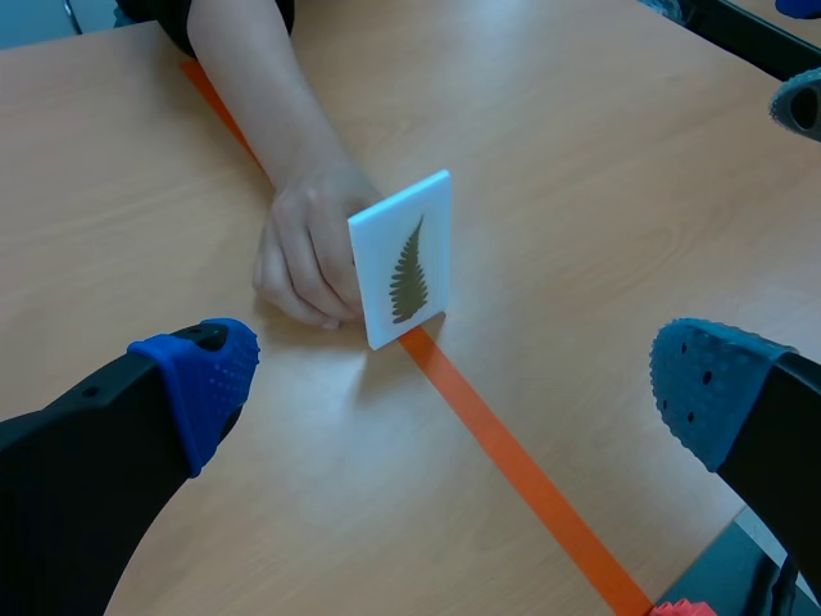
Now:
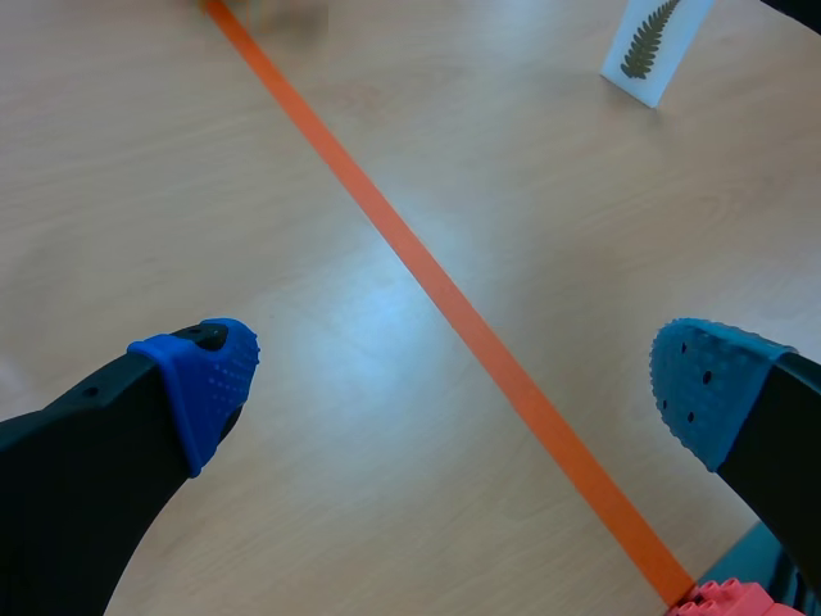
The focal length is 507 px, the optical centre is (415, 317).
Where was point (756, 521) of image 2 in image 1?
[709, 542]
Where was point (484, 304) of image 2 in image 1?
[450, 346]
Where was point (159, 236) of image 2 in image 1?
[142, 294]
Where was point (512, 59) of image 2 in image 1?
[474, 107]
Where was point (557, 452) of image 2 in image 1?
[521, 484]
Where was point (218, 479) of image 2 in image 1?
[201, 526]
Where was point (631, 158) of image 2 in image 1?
[588, 197]
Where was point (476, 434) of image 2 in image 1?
[444, 471]
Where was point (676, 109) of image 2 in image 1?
[630, 148]
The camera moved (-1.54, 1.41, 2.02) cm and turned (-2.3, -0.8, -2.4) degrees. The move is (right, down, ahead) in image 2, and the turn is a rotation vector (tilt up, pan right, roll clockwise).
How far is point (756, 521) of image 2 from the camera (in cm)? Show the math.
In image 1: (709, 542)
Lens distortion: small
Corrected for the turn = (709, 542) rotated by (2.3, 0.8, 2.4) degrees = (704, 532)
Disparity in x = 704 − 756 = -52 px
Pixels from centre = 704 − 415 = 289 px
Depth = (focal length × move right − pixels from centre × move ahead) / disparity = (507 × (-1.54) − 289 × 2.02) / (-52) = (-780.78 − 583.78) / (-52) = -1364.56 / (-52) = 26.2 cm
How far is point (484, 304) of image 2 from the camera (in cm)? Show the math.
In image 1: (450, 346)
Lens distortion: small
Corrected for the turn = (450, 346) rotated by (2.3, 0.8, 2.4) degrees = (456, 327)
Disparity in x = 456 − 484 = -28 px
Pixels from centre = 456 − 415 = 41 px
Depth = (focal length × move right − pixels from centre × move ahead) / disparity = (507 × (-1.54) − 41 × 2.02) / (-28) = (-780.78 − 82.82) / (-28) = -863.6 / (-28) = 30.8 cm
